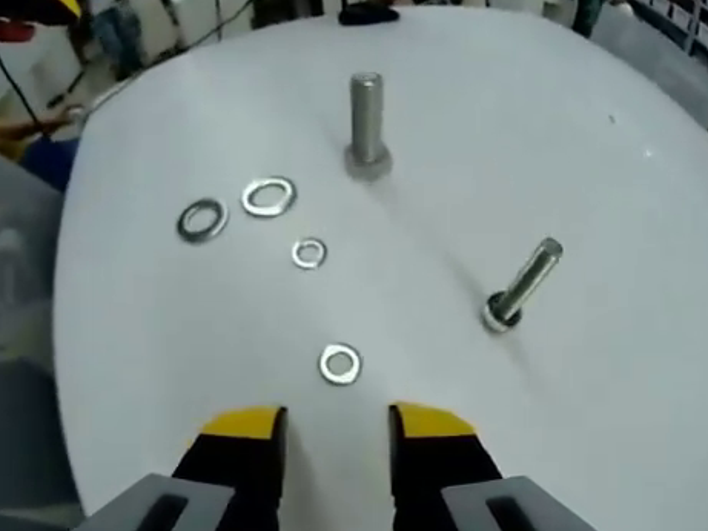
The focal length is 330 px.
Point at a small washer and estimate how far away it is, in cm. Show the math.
Position in the image: (340, 364)
Opposite edges: (318, 365), (361, 365)
Size in the image = 361 - 318 = 43 px
Actual size ≈ 1.8 cm
Distance = focal length · actual size / size in the image = 330 · 1.8 / 43 = 13.8 cm
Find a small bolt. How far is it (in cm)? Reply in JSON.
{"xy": [524, 283], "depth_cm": 11.0}
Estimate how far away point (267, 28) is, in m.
0.437
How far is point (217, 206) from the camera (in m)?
0.196
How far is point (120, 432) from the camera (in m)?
0.120
